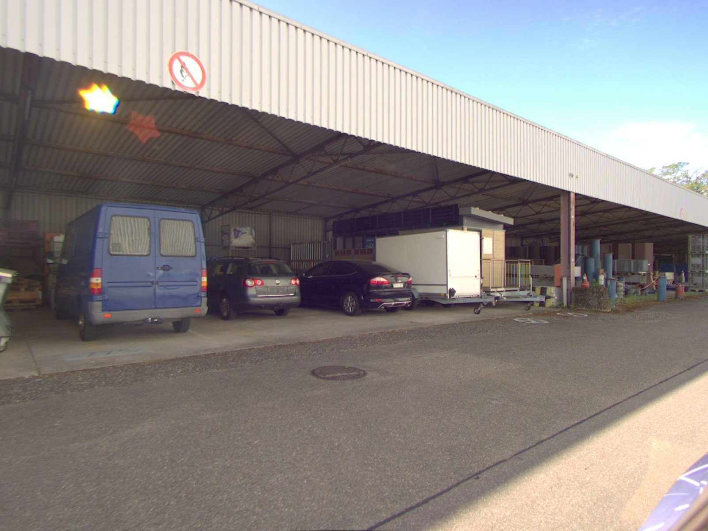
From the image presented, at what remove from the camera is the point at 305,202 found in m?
22.7

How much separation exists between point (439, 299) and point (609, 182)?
9.18 metres

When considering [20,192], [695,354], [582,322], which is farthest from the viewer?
[20,192]

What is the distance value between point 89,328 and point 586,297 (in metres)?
14.0

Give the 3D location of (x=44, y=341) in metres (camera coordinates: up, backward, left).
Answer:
(-1.25, -7.39, 5.31)

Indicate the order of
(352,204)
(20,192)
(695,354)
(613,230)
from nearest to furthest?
(695,354) → (20,192) → (352,204) → (613,230)

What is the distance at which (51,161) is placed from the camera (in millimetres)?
14205

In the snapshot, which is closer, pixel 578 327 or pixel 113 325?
pixel 113 325

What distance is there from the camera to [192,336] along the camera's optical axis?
815 cm

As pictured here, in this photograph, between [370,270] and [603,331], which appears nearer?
[603,331]

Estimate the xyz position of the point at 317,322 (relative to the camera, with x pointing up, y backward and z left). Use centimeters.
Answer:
(-127, -1019, 85)

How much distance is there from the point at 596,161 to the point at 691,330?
814 centimetres

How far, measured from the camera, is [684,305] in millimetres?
16725

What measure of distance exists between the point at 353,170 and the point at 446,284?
6.83 m

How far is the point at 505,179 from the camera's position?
19955mm

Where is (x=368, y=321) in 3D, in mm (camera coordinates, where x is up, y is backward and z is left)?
(-1272, -10395, -335)

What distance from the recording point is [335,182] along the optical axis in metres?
19.0

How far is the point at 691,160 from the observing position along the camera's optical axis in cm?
6291

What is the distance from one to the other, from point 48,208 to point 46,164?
11.2 ft

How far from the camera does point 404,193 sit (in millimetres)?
21322

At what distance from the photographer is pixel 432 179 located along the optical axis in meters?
19.3

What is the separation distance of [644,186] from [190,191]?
65.1 ft

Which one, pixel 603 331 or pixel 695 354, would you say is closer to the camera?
pixel 695 354
